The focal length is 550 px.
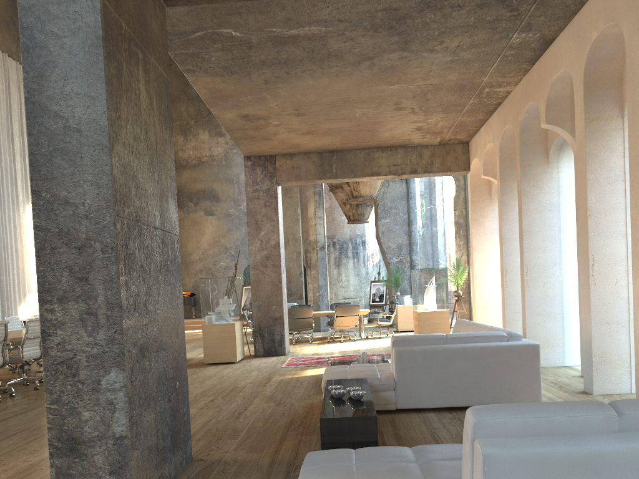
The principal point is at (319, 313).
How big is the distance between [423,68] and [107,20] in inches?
187

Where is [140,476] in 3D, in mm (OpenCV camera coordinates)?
(-986, 897, 3013)

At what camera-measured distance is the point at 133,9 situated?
3269 millimetres

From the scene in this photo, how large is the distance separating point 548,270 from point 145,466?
621 centimetres

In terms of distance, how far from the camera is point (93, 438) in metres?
2.90

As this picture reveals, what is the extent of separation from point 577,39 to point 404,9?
1.83 metres

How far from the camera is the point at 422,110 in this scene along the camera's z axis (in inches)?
325

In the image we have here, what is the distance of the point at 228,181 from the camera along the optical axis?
79.2 feet

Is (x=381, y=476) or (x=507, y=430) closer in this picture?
(x=507, y=430)

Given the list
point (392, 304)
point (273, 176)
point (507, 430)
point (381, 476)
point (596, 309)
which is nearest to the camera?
point (507, 430)

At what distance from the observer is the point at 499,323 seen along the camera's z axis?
1044 cm

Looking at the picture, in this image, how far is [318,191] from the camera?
54.3 ft

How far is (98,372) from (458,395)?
11.0 feet

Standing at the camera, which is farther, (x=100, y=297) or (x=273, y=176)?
(x=273, y=176)

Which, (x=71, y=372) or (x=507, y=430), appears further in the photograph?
(x=71, y=372)

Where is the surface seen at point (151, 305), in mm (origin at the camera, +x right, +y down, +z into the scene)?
(-1018, -47, 3320)

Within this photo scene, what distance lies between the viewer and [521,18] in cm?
556

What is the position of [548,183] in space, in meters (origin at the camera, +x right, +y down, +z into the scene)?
(3.12, -1.78, 7.47)

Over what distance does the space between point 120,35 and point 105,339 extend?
168cm

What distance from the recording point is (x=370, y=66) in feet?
21.5

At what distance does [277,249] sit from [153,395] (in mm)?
7441

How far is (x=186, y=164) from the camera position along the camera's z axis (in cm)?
2408

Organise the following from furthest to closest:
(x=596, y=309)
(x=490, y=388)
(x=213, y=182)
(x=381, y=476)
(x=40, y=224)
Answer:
(x=213, y=182)
(x=596, y=309)
(x=490, y=388)
(x=40, y=224)
(x=381, y=476)
